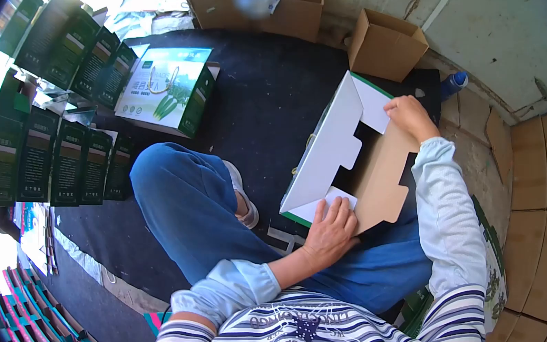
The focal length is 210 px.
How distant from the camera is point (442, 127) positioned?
2.300 ft

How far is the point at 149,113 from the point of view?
0.642 meters

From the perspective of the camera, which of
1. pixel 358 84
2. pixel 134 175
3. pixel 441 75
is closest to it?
pixel 134 175

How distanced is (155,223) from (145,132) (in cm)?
64.7

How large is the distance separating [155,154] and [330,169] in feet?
1.046

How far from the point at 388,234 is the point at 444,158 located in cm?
23.0

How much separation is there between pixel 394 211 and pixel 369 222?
0.182 ft

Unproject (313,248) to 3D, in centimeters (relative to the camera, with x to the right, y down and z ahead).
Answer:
(6.9, 13.5, 35.1)

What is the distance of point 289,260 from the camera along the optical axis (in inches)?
13.36

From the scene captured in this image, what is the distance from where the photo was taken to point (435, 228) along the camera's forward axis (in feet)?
0.784

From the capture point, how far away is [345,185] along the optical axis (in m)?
0.460

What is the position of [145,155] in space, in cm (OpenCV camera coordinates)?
(-19.9, -2.4, 28.6)

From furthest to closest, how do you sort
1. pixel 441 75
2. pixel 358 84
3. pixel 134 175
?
pixel 441 75 > pixel 358 84 > pixel 134 175

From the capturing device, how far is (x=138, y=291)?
67.5 cm

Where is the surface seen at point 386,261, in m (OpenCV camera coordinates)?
(0.214, 0.172, 0.337)

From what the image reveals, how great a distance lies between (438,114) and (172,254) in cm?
102.4

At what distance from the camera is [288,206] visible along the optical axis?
403 millimetres

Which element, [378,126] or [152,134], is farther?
[152,134]

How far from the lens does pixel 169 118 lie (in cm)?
63.3

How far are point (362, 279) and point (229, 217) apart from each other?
28.6cm

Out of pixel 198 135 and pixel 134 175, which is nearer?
pixel 134 175

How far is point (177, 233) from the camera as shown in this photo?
0.298 m
